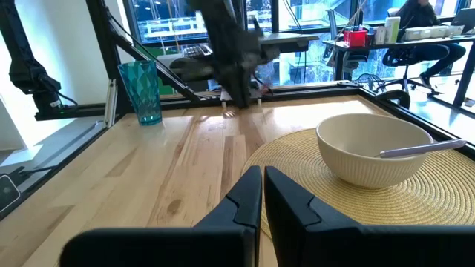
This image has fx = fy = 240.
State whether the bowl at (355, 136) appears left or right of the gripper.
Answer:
Right.
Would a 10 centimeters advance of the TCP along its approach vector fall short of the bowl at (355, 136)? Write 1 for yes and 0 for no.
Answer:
1
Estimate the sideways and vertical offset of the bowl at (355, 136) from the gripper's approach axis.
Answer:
Right by 18.5 centimeters, then down by 9.2 centimeters.
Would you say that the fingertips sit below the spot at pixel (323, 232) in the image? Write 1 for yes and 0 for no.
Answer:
0.
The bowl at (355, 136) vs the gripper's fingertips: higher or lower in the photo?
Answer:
Higher.
